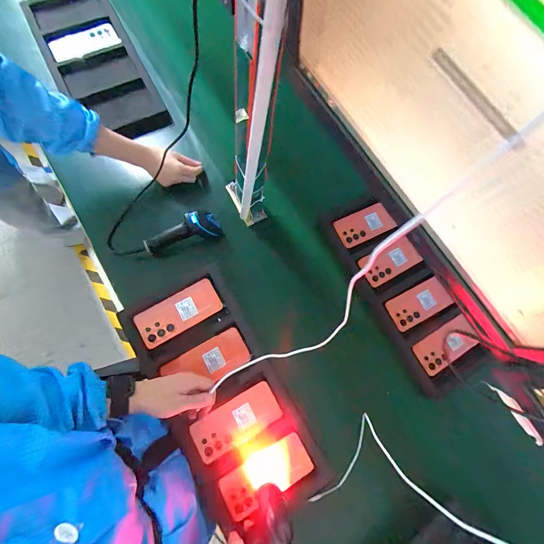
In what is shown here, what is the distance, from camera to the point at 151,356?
24.87 inches

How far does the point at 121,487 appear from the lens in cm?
34.3

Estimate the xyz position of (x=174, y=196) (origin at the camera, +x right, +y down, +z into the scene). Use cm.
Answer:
(-25.2, -19.6, 78.3)

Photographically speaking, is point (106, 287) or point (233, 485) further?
point (106, 287)

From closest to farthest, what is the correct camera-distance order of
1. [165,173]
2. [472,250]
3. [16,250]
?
[472,250] < [165,173] < [16,250]

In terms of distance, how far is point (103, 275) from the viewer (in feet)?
4.888

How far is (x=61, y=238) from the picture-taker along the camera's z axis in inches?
57.00

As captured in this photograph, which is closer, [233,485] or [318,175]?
[233,485]

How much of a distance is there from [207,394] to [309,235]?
0.464 m

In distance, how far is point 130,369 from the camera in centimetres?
50.1

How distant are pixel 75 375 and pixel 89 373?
1.7cm

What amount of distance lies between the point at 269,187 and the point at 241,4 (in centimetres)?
40.7

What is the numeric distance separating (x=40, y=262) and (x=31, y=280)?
0.320 ft

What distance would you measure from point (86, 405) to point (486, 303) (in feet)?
1.573

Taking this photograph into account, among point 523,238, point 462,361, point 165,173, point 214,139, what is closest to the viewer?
point 523,238

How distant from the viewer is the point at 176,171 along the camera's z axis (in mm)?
762

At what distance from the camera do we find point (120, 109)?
2.863 feet

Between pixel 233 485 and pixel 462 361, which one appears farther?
pixel 462 361

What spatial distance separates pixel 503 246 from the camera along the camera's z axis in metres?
0.220

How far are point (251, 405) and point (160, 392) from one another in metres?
0.221

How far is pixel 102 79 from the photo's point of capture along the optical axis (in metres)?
0.906

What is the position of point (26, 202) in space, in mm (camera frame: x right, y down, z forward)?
(-834, -238, 1037)

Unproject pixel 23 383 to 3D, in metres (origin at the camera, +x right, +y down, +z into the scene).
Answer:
(-0.301, 0.135, 0.378)
